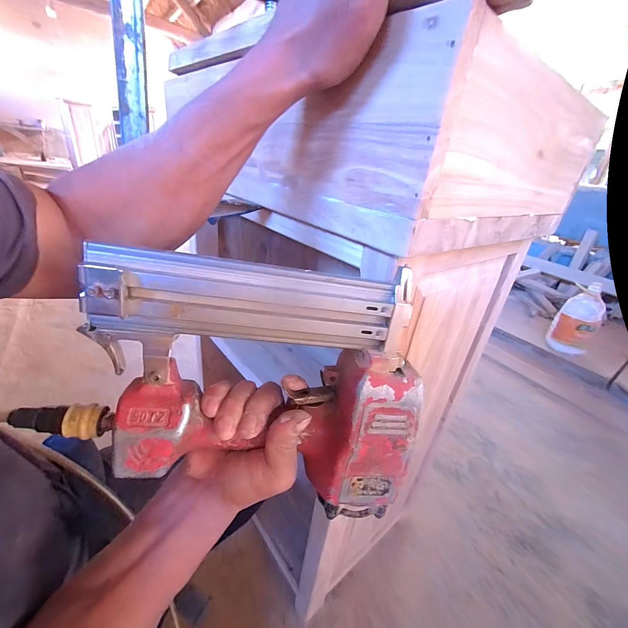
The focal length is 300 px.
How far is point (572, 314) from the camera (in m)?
1.39
